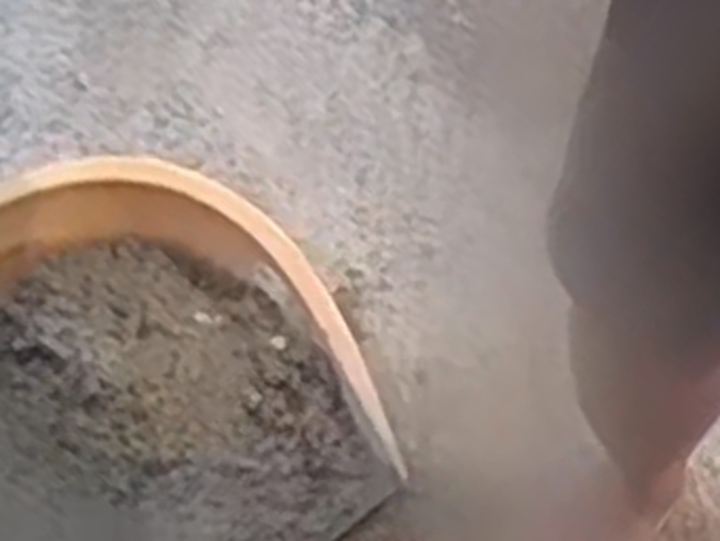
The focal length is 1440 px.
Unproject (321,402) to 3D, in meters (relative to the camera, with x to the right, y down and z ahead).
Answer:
(-0.032, 0.114, 1.260)

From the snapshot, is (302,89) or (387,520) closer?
(387,520)

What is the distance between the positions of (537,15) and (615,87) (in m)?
0.825

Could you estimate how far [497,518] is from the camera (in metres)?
1.210

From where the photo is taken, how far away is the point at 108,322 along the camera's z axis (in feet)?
4.213

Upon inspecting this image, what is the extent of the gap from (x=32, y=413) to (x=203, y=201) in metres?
0.232

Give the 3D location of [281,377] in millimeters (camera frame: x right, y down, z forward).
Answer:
(-67, 93, 1271)

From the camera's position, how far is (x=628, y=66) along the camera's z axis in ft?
2.153

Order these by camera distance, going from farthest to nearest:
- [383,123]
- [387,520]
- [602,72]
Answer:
[383,123] → [387,520] → [602,72]

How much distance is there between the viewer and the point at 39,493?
49.19 inches

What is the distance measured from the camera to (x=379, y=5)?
148.9cm

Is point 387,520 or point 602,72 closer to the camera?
point 602,72

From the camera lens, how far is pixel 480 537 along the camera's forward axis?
3.945 feet

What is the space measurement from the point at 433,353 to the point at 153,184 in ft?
0.926

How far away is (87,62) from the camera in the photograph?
1.484 metres

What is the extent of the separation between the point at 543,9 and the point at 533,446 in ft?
1.571

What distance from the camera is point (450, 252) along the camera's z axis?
1.336 metres

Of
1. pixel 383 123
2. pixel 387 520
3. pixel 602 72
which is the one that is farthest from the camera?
pixel 383 123

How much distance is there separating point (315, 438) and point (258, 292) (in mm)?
140

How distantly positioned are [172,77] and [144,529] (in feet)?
1.546

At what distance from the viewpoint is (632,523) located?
1217 mm

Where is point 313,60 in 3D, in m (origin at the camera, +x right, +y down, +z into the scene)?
(-0.045, -0.210, 1.469)
